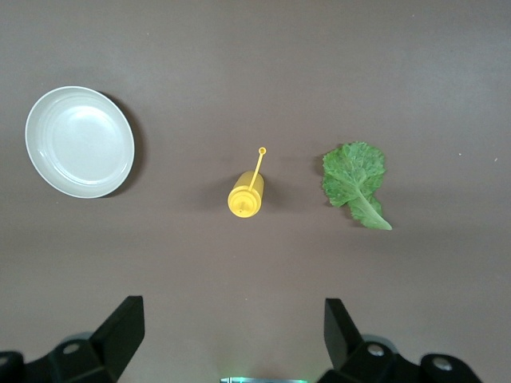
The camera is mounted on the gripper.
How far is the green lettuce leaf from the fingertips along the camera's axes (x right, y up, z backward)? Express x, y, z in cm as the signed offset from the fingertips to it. 18.0, 10.5, -37.8
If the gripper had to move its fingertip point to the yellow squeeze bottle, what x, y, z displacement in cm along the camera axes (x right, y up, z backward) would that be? -0.6, 5.6, -26.3
